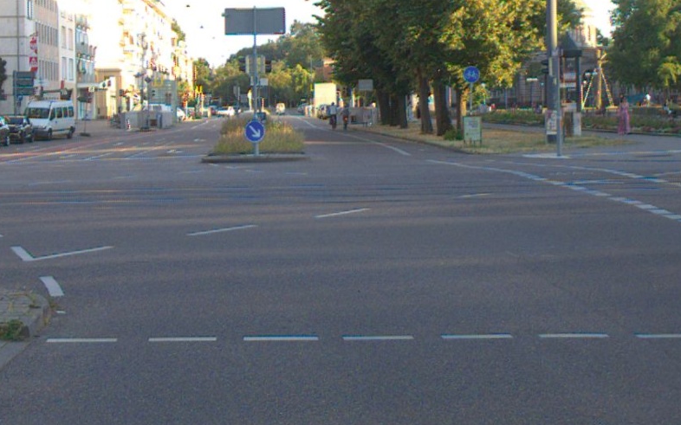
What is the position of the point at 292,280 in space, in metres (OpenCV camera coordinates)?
(-0.45, 0.60, 13.02)

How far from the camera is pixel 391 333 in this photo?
10.1 meters

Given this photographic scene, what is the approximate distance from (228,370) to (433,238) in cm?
839

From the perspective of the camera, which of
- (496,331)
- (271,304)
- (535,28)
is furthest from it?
(535,28)

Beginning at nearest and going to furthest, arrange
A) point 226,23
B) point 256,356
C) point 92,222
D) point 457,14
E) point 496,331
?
point 256,356
point 496,331
point 92,222
point 226,23
point 457,14

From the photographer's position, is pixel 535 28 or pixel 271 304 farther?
pixel 535 28

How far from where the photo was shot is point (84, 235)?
17240mm

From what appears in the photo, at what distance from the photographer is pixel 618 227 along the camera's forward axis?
1775 cm

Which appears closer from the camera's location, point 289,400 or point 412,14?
point 289,400

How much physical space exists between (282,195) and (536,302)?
1282 cm

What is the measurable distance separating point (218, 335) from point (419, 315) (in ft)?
5.84

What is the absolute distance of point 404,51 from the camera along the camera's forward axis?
73718mm

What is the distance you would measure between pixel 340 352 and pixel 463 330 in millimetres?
1396

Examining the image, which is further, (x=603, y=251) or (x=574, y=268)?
(x=603, y=251)

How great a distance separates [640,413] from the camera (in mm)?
7526

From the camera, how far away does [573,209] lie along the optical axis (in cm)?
2027

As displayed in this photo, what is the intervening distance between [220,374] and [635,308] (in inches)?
167

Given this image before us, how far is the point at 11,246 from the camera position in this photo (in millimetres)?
16298

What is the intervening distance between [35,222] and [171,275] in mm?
6169

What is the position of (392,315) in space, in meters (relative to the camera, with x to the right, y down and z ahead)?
(0.40, 0.76, 10.94)

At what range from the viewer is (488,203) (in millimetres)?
21218

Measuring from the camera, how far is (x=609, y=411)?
7.56 meters

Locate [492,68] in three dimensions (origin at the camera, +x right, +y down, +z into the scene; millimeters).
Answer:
(6319, -5702, 58144)
